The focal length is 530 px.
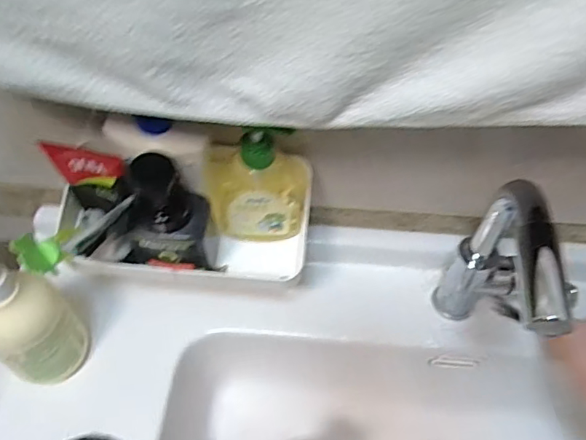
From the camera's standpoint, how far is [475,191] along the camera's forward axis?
0.639 metres

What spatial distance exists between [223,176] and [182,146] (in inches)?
2.90

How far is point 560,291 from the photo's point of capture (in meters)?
0.342

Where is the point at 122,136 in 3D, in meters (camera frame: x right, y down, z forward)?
(-0.147, -0.072, 0.455)

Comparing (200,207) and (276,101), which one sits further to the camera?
(200,207)

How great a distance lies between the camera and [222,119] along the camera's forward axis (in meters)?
0.343

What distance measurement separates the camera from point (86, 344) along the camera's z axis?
572 millimetres

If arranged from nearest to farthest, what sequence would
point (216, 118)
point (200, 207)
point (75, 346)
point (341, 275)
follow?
point (216, 118), point (200, 207), point (75, 346), point (341, 275)

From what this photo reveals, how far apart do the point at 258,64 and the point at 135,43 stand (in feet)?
0.228

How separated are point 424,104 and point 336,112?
0.172 ft

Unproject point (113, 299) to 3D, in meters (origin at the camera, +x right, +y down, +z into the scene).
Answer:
(-0.210, 0.093, 0.620)

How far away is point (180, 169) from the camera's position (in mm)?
464

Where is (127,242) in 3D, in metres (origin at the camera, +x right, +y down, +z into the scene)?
(-0.160, 0.022, 0.512)

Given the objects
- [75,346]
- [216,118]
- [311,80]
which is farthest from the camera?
[75,346]

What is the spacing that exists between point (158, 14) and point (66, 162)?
0.245m

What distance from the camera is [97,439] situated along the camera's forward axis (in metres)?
0.511

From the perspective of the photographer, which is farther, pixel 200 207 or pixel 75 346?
pixel 75 346

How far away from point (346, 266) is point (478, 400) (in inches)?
9.53

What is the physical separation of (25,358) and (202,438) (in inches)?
9.01

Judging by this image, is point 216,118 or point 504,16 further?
point 216,118

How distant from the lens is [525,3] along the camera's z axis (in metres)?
0.264

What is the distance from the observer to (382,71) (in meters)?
0.299

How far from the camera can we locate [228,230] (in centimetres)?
54.9
